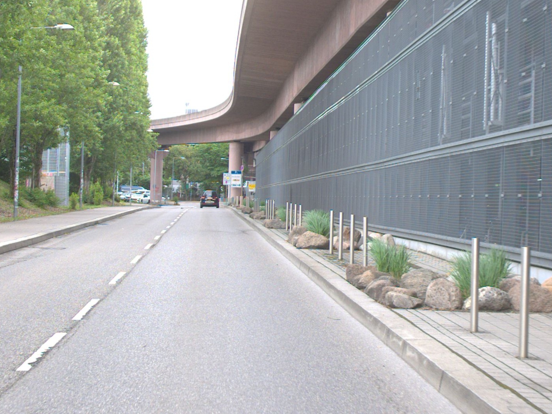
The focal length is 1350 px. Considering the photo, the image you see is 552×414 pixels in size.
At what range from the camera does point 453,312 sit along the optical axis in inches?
604

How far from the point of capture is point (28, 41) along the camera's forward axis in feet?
167

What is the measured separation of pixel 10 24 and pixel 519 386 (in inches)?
1715

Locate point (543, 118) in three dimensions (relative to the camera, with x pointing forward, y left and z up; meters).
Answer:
(19.58, -3.87, 1.27)

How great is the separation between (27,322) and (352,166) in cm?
3457

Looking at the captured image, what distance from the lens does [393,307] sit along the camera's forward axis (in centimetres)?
1607

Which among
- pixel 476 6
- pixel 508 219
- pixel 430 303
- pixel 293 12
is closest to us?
pixel 430 303

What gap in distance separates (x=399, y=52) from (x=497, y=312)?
21.7 metres

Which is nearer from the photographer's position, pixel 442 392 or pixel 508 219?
pixel 442 392

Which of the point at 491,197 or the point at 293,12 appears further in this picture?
the point at 293,12

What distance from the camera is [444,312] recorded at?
15.4m

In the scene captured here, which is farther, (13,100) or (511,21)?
(13,100)

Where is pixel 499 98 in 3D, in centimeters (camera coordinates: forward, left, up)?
(2258, -374, 181)

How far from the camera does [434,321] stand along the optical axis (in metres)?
14.3

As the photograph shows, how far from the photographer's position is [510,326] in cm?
1400

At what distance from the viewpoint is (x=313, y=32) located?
73572mm

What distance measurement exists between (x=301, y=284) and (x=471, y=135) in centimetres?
522

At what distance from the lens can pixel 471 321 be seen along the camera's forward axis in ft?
47.5

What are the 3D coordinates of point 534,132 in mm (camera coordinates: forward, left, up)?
(20033, -3837, 1099)

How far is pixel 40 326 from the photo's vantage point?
50.1 ft

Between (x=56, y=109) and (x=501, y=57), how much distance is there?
41482 mm

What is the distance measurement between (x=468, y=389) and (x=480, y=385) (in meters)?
0.15

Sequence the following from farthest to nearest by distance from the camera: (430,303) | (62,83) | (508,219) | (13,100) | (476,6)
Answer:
(62,83) → (13,100) → (476,6) → (508,219) → (430,303)
